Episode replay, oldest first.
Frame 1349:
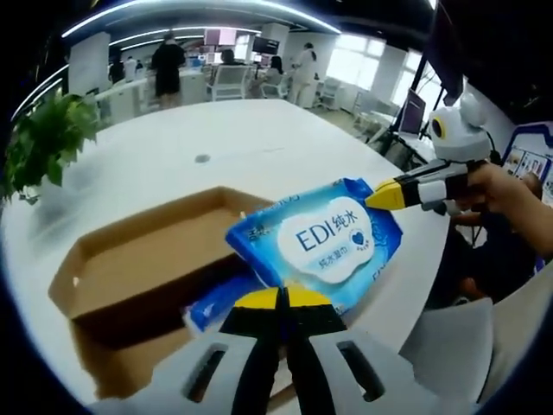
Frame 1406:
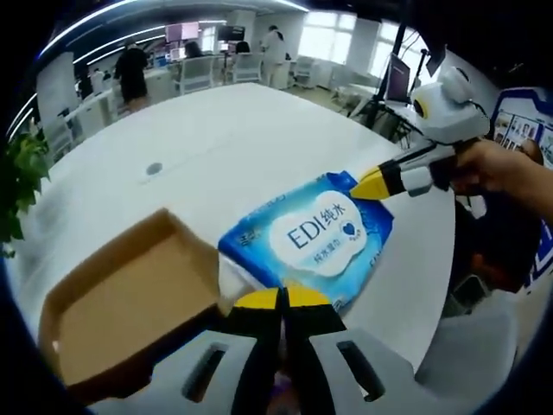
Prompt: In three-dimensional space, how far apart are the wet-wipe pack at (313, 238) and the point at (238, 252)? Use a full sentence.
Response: The estimated distance from the point at (238, 252) to the wet-wipe pack at (313, 238) is 0.06 meters.

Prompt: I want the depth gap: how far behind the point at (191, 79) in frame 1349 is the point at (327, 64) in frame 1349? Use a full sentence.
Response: The additional distance from the camera to the point at (327, 64) in frame 1349, beyond the point at (191, 79) in frame 1349, is 1.90 meters.

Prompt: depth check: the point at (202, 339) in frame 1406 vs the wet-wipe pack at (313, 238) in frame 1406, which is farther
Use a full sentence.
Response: Of the point at (202, 339) in frame 1406 and the wet-wipe pack at (313, 238) in frame 1406, the one farther from the camera is the wet-wipe pack at (313, 238) in frame 1406.

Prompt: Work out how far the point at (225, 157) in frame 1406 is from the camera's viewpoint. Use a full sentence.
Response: In camera coordinates, the point at (225, 157) in frame 1406 has a depth of 0.36 meters.

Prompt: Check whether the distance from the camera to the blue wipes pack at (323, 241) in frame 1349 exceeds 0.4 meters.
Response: no

